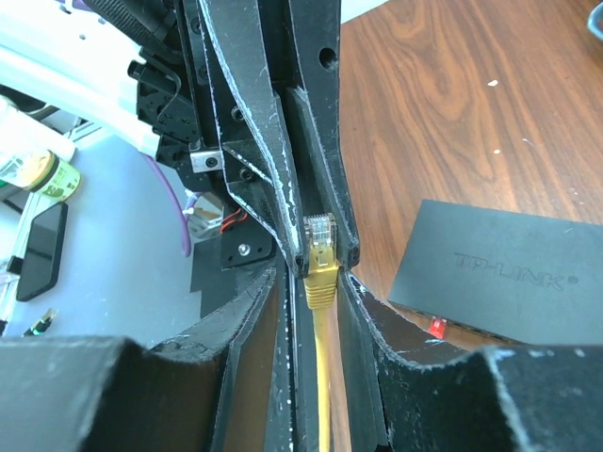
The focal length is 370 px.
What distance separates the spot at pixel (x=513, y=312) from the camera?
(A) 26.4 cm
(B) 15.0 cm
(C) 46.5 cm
A
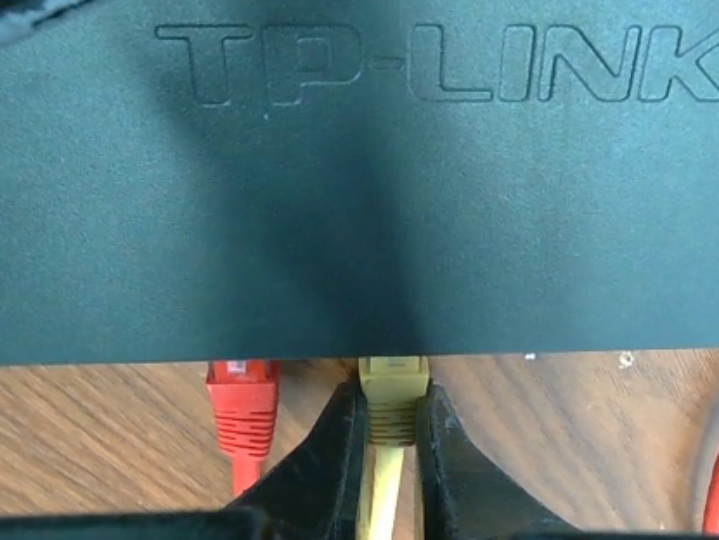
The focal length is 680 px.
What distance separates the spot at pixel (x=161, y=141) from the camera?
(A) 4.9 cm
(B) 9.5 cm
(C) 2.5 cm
B
